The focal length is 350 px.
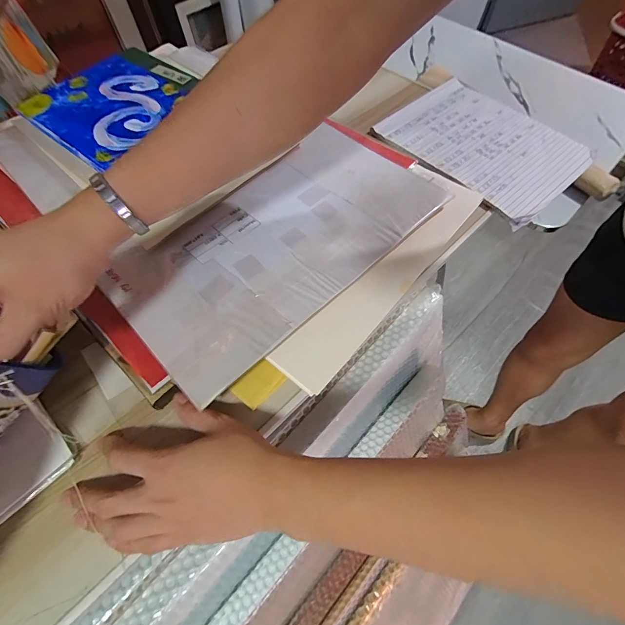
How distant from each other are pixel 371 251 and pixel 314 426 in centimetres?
20.5

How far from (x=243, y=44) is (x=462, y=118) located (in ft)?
1.337

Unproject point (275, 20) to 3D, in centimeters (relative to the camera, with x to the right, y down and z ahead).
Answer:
(-2.7, -20.8, 24.6)

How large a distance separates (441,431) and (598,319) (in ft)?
1.018

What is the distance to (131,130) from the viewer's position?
0.426 m

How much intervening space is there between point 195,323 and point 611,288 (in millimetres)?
603

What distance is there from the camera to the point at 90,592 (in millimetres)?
251

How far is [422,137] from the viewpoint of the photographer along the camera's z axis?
1.656 feet

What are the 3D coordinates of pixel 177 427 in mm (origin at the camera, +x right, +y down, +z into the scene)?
(-119, 101, 305)

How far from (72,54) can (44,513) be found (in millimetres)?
1230

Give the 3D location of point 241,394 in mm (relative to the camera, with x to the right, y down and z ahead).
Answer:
(-65, 75, 317)

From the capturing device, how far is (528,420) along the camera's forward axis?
1.039 m

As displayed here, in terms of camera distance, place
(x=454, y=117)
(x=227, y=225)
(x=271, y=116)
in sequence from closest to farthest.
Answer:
(x=271, y=116) < (x=227, y=225) < (x=454, y=117)

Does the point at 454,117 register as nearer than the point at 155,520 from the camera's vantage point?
No

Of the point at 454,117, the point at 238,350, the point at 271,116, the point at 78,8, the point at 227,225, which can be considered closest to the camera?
the point at 271,116

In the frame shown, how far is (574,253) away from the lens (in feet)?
4.244

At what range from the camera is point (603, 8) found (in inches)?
66.79

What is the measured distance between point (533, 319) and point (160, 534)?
4.233ft

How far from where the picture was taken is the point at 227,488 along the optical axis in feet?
0.775

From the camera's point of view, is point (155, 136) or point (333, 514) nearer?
point (333, 514)

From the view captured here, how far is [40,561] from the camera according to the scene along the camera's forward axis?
0.846 feet

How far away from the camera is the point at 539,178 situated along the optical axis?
46.4 centimetres

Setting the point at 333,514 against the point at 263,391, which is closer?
the point at 333,514
